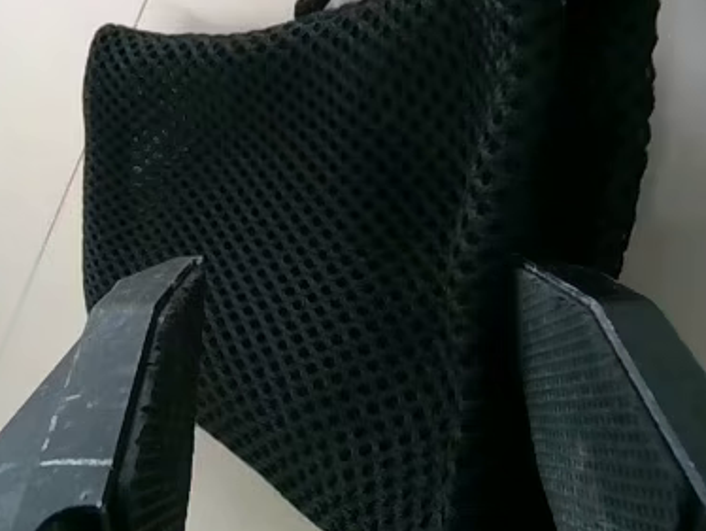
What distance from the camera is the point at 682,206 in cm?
10.2

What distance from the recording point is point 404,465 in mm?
111

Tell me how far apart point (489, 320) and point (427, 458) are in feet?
0.073

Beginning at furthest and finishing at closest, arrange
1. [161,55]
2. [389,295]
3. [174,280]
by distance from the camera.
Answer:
1. [161,55]
2. [389,295]
3. [174,280]

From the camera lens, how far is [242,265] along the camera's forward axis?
14.8 cm

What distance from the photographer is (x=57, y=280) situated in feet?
0.837

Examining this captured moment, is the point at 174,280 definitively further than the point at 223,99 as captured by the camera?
No

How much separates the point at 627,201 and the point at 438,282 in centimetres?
2.8

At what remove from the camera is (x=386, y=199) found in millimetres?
122

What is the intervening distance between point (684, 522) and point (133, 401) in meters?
0.046

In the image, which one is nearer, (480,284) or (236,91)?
(480,284)

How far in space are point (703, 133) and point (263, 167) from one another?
77 mm

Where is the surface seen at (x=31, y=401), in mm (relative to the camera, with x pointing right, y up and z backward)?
(-30, -13, -69)

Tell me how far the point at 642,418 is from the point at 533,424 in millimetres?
29

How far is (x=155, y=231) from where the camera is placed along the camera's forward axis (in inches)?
6.78

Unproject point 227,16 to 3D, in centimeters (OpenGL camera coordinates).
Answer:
(-3.4, 6.7, -19.6)

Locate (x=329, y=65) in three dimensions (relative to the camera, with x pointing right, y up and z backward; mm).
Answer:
(-4, 36, -133)

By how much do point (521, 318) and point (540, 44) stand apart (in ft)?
0.117

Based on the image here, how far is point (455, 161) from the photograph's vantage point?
110 millimetres

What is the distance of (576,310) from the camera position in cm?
8.3

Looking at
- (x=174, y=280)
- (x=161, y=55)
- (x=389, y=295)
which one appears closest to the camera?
(x=174, y=280)

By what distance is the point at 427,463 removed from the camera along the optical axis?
10.7 cm
